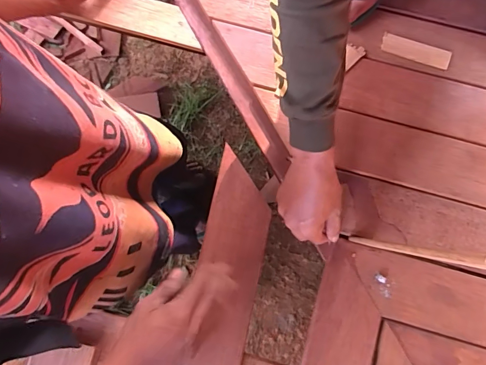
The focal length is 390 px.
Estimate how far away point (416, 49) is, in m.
0.61
